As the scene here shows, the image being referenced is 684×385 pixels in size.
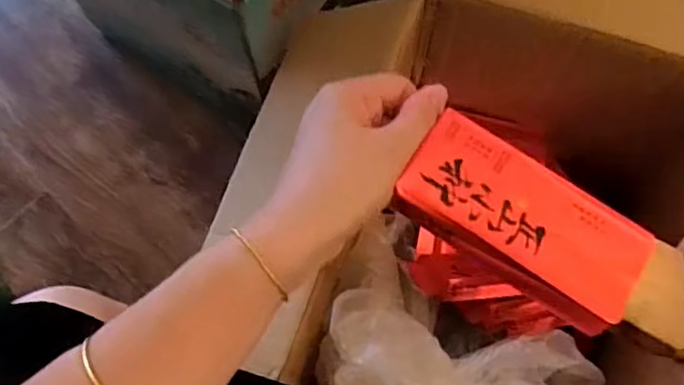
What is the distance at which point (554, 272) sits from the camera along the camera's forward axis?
303 millimetres

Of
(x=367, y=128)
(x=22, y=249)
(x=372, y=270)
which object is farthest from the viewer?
(x=22, y=249)

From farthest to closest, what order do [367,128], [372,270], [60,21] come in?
[60,21], [372,270], [367,128]

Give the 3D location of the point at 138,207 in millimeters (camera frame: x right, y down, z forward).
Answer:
(-275, 20, 859)

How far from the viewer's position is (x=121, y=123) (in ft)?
2.897

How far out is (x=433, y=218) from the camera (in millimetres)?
309

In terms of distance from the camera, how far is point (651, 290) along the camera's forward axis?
1.003 feet

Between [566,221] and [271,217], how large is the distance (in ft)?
0.474

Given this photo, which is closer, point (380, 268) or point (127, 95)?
point (380, 268)

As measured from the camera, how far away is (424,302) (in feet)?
2.012

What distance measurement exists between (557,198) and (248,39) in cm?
43.2

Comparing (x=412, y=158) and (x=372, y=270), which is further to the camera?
(x=372, y=270)

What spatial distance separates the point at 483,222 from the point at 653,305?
0.089m

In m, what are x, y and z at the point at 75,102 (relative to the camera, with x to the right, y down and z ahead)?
(-0.375, -0.127, 0.897)

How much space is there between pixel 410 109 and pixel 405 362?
214 millimetres

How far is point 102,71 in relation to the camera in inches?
36.29

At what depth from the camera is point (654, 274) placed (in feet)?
1.013

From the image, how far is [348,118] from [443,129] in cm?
5.0

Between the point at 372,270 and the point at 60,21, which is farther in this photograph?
the point at 60,21

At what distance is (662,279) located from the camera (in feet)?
1.011

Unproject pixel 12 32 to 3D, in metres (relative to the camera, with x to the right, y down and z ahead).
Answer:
(-0.492, -0.239, 0.952)

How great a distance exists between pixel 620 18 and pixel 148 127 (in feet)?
2.237

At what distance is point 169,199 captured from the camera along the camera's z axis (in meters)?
0.874
